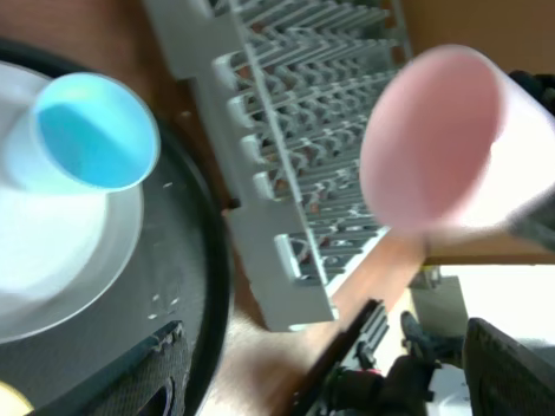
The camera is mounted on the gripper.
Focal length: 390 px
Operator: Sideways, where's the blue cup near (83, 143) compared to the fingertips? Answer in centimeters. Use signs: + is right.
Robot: -19.5
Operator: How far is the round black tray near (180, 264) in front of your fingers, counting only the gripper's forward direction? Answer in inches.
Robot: 9.6
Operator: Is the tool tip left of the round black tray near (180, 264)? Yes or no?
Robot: No.
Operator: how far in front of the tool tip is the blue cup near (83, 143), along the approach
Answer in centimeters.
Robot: 22.1
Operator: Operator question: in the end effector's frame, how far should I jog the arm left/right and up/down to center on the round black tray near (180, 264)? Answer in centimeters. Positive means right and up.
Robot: -14.8, -14.9
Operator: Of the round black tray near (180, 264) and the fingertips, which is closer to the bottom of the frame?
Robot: The fingertips.
